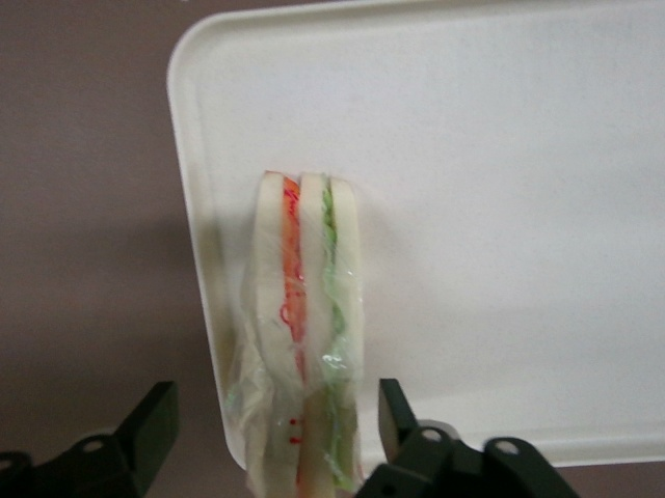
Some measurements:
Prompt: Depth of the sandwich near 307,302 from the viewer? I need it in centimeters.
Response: 18.0 centimeters from the camera.

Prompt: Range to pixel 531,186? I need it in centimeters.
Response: The depth is 22.0 centimeters.

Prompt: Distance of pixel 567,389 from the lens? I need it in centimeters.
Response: The depth is 24.6 centimeters.

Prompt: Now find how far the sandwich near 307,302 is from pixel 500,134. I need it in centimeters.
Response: Straight line: 13.6 centimeters.

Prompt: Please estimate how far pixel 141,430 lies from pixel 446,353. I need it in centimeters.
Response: Approximately 17.6 centimeters.

